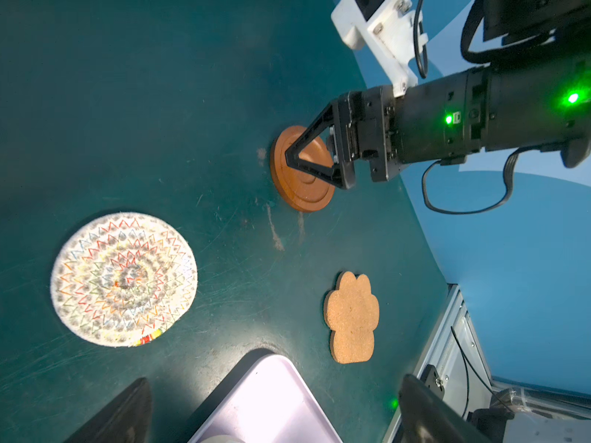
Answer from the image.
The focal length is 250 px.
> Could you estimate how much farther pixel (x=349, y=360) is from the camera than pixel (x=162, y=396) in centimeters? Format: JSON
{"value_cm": 14.4}
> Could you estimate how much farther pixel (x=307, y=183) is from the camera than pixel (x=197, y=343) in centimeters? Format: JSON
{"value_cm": 11.6}
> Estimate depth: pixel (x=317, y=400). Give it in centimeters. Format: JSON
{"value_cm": 29.9}
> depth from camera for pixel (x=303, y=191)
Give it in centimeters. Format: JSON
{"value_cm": 32.9}
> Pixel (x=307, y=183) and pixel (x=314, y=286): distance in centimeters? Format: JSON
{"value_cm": 12.8}
